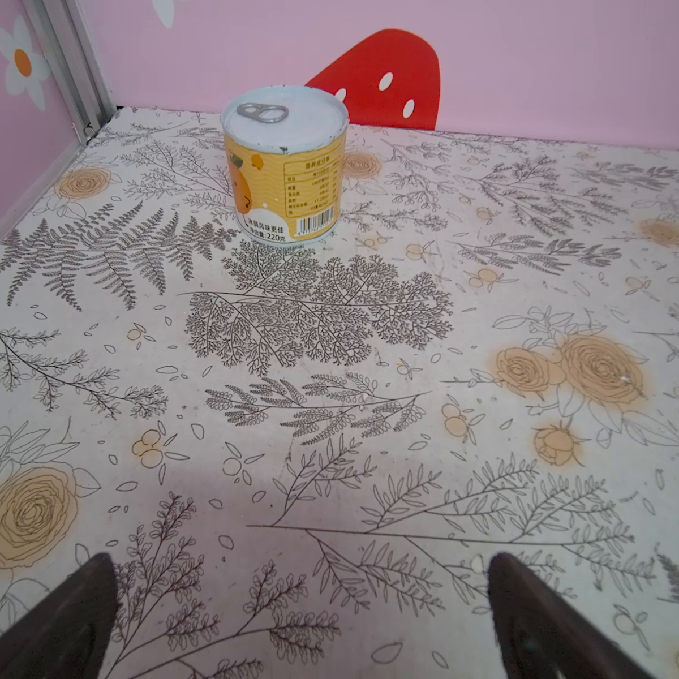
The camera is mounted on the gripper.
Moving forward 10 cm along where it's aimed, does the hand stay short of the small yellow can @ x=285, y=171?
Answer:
Yes
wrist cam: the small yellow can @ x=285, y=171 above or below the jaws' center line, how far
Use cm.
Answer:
Up 7.9 cm
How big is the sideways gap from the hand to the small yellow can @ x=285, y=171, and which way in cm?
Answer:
Left 0.9 cm
